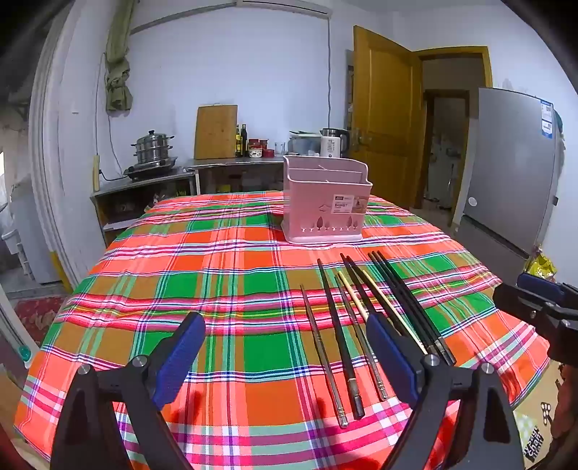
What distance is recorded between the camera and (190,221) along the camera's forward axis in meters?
0.44

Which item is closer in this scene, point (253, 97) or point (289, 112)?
point (253, 97)

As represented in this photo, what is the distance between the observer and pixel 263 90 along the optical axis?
1438 millimetres

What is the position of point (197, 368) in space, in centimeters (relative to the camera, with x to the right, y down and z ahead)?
(-8.1, 10.5, 17.0)

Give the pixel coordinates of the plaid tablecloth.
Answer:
(231, 289)

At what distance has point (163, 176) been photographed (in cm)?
113.1

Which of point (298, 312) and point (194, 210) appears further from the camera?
point (194, 210)

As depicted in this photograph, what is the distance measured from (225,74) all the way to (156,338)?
1885 mm

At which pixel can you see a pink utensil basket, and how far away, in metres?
(325,202), 0.356 metres

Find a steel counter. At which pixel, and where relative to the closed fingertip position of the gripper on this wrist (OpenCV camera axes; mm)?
[231, 162], offset (-350, -601, 1153)

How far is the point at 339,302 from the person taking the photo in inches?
10.19

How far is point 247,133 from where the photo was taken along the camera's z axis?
1583mm

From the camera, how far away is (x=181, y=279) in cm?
28.1

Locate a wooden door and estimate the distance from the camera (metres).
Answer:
(386, 119), 1.474 metres

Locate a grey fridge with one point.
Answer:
[513,173]

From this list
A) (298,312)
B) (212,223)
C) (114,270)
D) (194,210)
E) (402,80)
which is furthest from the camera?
(402,80)

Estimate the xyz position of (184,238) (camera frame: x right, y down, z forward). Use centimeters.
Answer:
(-19.0, -2.7, 38.1)

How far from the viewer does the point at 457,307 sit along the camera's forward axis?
23.3 cm

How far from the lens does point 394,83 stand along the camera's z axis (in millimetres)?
1319

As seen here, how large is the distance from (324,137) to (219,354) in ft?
5.01

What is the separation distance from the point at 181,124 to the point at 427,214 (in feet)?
10.98

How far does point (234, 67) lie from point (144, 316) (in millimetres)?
1887
